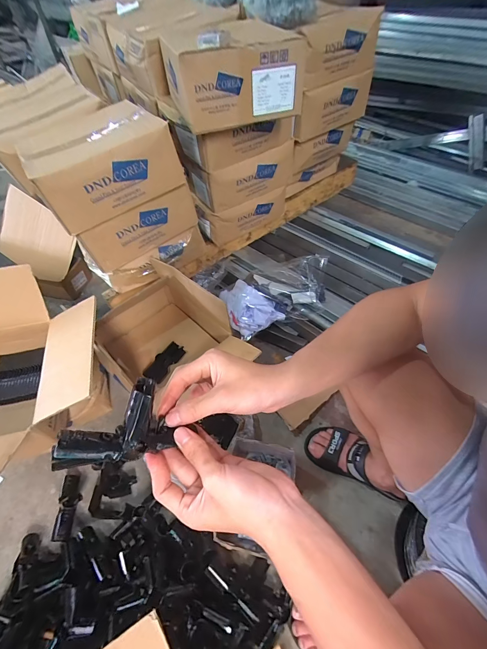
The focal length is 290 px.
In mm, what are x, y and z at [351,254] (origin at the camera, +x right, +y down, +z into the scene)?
(415, -269, 1122)

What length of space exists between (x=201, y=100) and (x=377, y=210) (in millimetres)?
1108

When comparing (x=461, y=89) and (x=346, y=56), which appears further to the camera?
(x=461, y=89)

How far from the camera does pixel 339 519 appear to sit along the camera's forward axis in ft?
2.177

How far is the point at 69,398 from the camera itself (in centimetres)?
54.4

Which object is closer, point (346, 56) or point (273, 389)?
point (273, 389)

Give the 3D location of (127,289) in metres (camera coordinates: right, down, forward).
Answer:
(-0.350, -0.107, 0.883)

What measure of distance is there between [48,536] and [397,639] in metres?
0.753

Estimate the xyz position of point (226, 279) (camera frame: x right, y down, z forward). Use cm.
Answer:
(-6.3, -16.4, 106.4)

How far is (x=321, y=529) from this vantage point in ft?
0.843

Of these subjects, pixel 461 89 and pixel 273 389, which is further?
pixel 461 89

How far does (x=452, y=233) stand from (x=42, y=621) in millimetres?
1808

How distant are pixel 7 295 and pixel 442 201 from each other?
1770mm

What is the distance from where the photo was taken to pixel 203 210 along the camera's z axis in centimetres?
92.4

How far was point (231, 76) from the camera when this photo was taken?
609mm

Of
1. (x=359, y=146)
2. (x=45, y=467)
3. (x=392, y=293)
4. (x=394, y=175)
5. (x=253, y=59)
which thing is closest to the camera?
(x=392, y=293)

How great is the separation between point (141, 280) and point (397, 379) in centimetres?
73.2

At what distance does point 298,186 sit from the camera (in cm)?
113.1

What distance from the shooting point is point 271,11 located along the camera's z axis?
32.06 inches

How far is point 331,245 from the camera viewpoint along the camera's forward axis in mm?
1160

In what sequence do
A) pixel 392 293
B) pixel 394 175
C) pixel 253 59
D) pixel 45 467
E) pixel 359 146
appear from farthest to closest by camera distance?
pixel 359 146
pixel 394 175
pixel 45 467
pixel 253 59
pixel 392 293

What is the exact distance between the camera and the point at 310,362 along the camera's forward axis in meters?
0.331

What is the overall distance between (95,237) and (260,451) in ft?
2.191
